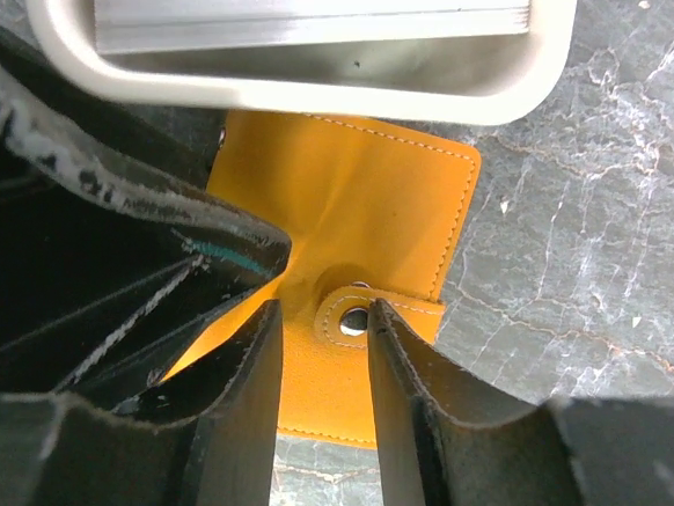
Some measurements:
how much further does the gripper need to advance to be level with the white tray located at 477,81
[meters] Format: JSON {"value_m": 0.018}
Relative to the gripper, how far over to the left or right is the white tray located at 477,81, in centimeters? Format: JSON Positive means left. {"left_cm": -3.5}
